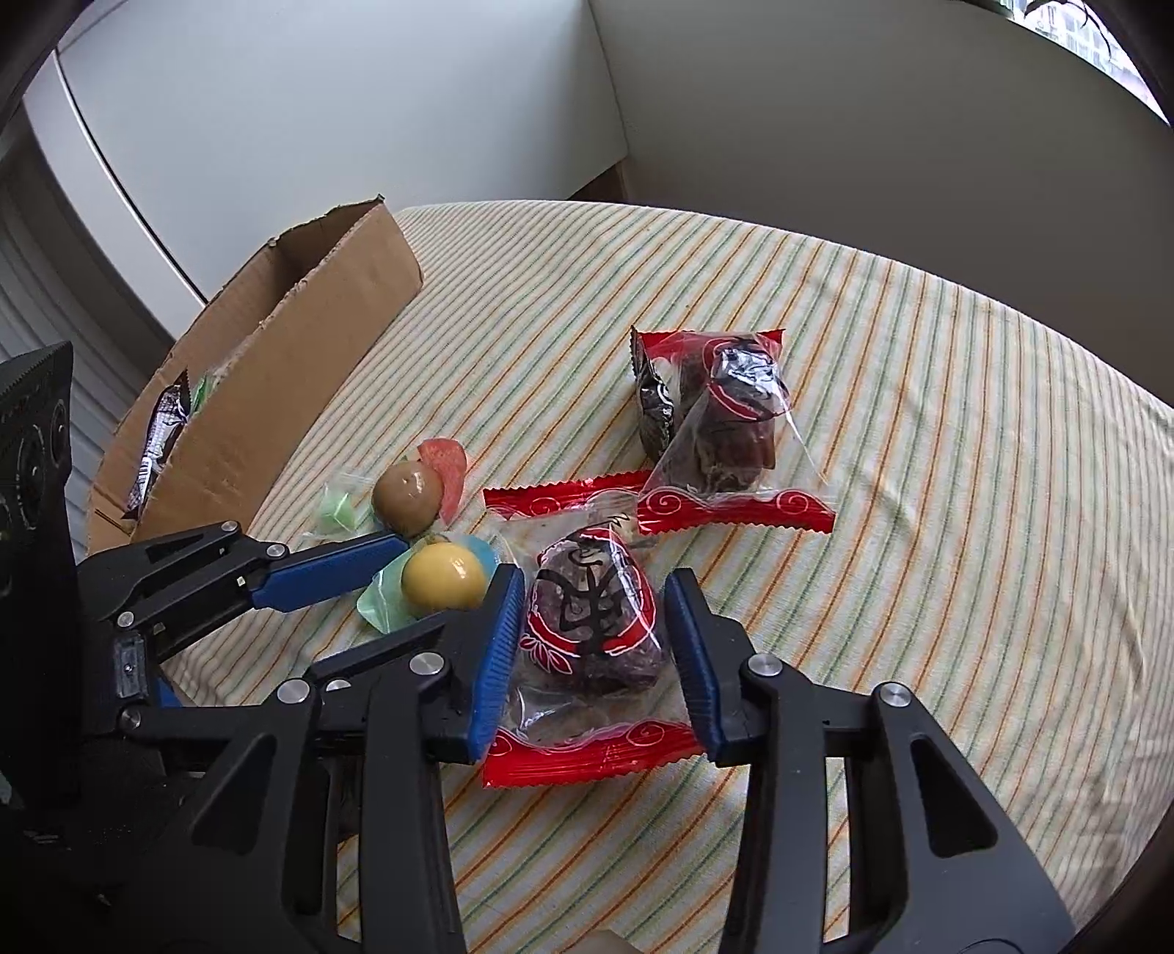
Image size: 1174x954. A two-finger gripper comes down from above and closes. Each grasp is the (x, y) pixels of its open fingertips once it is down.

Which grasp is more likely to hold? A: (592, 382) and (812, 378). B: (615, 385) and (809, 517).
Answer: A

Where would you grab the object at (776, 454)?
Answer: [[594, 439], [841, 428]]

